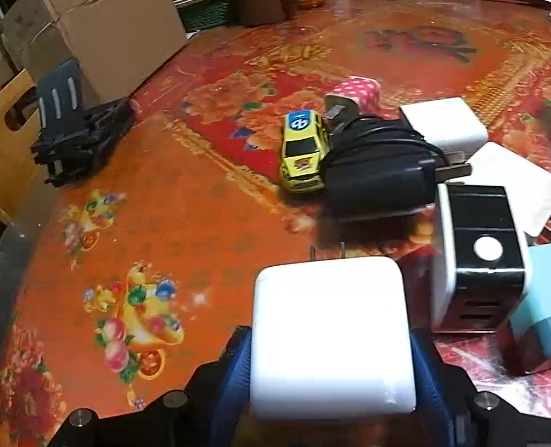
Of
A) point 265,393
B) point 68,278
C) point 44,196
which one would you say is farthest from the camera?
point 44,196

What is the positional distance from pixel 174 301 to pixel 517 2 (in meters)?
0.736

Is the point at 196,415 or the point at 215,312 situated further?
the point at 215,312

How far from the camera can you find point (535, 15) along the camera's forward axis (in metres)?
0.376

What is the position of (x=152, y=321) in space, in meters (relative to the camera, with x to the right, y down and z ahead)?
(-0.073, 0.054, 0.180)

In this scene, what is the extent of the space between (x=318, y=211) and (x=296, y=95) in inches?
5.79

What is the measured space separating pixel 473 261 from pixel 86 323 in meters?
0.222

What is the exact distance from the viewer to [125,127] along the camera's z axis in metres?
0.344

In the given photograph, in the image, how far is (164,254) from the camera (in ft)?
0.686

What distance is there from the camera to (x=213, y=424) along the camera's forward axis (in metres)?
0.069

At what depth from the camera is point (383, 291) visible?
109 mm

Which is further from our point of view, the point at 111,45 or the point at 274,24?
the point at 274,24

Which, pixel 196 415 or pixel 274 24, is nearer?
pixel 196 415

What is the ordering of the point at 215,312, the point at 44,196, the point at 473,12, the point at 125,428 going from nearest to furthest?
the point at 125,428
the point at 215,312
the point at 44,196
the point at 473,12

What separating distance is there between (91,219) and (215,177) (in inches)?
4.71

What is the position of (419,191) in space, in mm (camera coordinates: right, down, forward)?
(63, -15, 138)

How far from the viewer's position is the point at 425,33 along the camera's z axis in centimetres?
34.5

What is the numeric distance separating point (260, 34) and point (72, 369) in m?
0.474

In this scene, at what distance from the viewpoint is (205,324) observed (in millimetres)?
170

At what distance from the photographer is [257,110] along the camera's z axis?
29.2cm

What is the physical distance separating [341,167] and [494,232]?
0.077m

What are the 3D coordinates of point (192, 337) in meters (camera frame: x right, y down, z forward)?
(-0.045, 0.058, 0.167)

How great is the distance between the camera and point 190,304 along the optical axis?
18.0 centimetres
